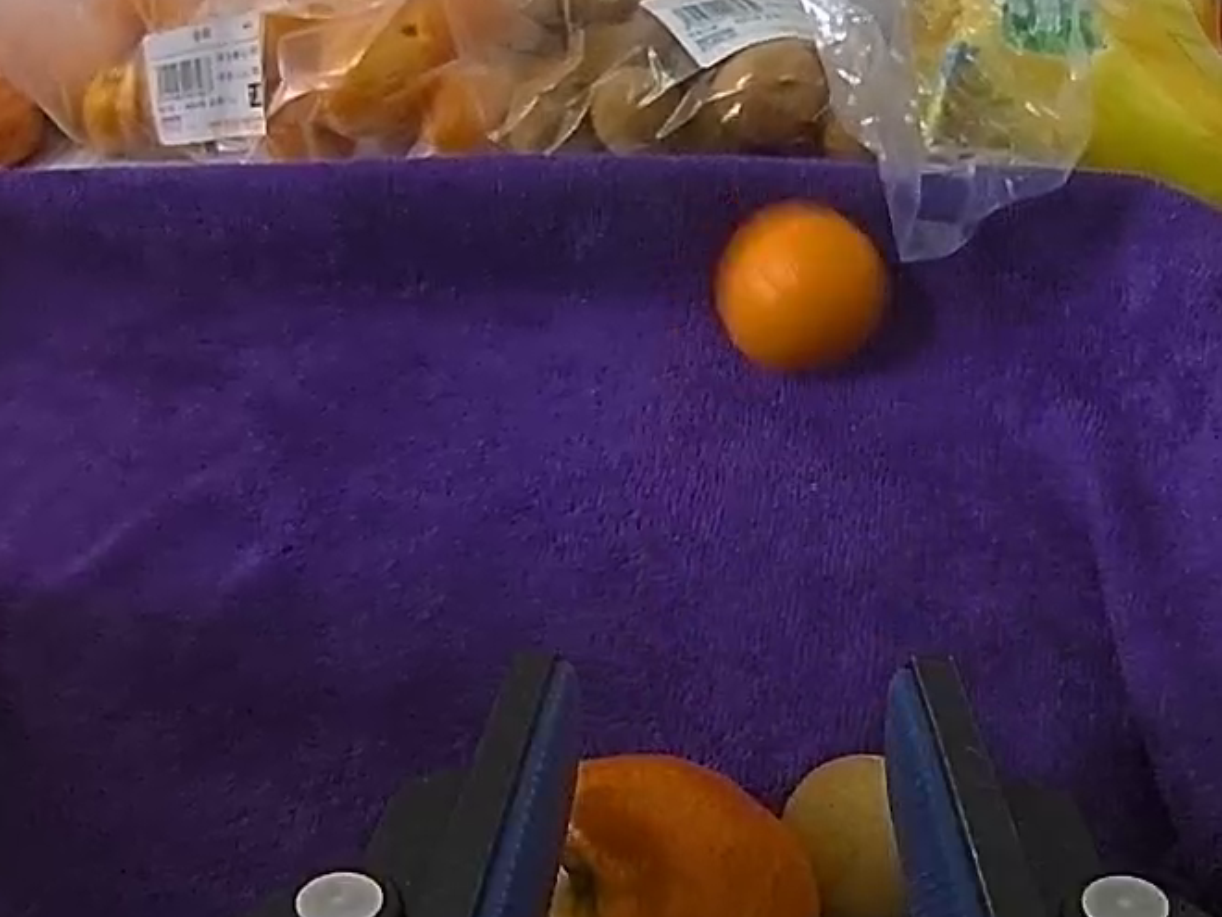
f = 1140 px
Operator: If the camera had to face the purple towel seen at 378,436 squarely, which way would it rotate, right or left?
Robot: left
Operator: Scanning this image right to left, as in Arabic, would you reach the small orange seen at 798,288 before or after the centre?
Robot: before
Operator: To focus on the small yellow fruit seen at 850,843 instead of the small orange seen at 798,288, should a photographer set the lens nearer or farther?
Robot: nearer
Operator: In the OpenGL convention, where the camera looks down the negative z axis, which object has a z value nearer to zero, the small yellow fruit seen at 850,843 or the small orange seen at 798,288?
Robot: the small yellow fruit
